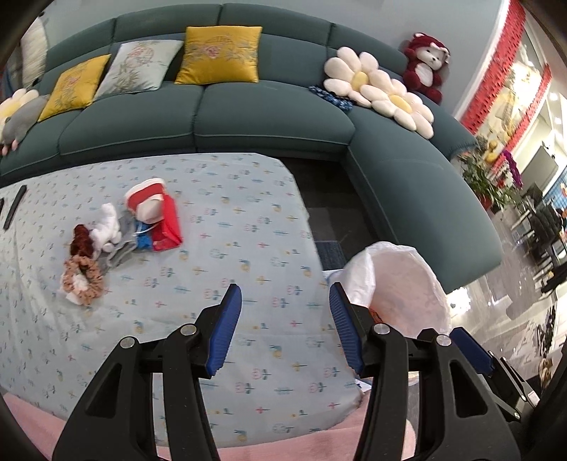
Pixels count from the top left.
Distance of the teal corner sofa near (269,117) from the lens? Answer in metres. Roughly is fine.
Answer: I'd estimate 0.79 m.
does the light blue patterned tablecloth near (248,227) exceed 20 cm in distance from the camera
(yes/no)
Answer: yes
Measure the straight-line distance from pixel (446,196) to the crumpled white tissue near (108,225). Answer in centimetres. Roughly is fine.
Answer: I'd say 101 cm.
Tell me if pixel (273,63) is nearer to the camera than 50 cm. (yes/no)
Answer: no
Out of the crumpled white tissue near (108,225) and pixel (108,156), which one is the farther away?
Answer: Probably pixel (108,156).
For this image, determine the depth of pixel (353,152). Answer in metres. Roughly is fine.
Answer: Close to 0.88 m.
